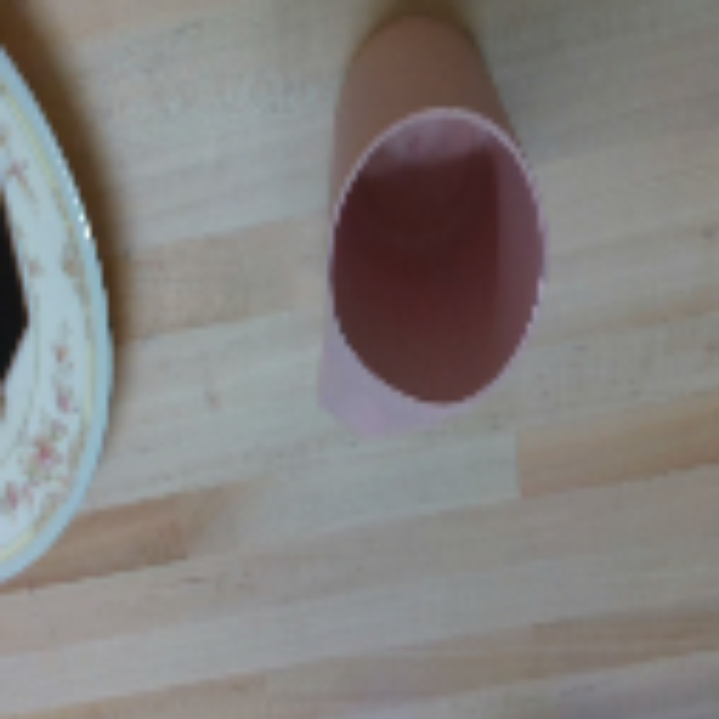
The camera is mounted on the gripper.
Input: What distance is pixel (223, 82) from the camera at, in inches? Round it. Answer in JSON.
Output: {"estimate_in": 12}
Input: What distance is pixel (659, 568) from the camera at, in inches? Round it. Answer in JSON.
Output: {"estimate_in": 17}
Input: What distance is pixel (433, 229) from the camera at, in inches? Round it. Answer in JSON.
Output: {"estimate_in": 14}
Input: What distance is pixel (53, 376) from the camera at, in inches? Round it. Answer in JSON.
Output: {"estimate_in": 14}
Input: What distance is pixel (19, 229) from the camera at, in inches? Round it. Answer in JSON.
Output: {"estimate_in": 13}
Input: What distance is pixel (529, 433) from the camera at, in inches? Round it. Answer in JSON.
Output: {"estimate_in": 15}
